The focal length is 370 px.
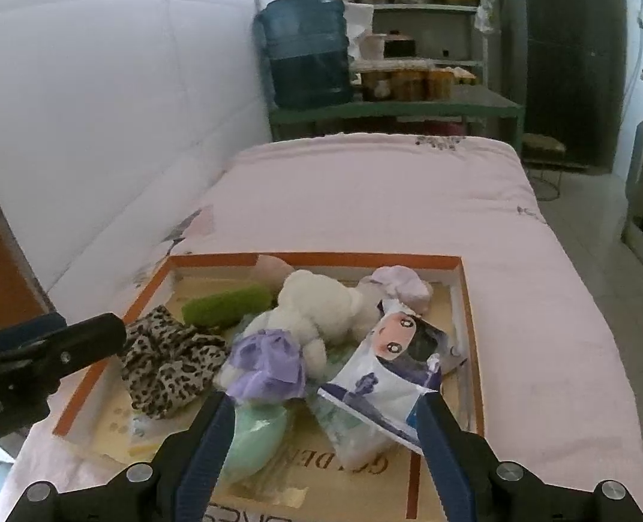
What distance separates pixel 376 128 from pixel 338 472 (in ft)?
4.66

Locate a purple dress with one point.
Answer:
[267,368]

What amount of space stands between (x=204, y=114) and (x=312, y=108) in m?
0.53

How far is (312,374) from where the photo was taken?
0.724 feet

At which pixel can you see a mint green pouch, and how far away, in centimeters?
(254,435), 19.6 centimeters

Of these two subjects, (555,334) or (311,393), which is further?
(555,334)

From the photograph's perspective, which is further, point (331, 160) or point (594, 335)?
point (331, 160)

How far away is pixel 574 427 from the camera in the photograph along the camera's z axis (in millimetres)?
197

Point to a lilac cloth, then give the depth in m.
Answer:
(401, 282), 0.289 m

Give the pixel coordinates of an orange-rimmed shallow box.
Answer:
(473, 372)

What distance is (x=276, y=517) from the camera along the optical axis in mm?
183

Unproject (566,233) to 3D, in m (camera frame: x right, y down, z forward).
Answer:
(1.050, -0.148, 1.347)

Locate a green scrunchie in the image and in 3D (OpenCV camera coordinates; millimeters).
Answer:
(227, 306), at (-73, 34, 280)

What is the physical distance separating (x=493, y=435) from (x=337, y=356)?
121 millimetres

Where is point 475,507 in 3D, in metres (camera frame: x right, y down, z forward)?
(0.033, 0.051, 0.060)

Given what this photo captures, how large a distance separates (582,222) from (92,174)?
179.7 cm

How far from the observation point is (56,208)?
1.055ft

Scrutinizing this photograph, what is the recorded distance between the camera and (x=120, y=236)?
434 millimetres

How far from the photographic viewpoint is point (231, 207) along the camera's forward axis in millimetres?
543

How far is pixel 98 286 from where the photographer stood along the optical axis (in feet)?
1.26

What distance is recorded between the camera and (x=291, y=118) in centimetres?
111.6

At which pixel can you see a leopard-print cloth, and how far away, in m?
(167, 366), 0.239 m

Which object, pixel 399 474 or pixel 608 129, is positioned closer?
pixel 399 474
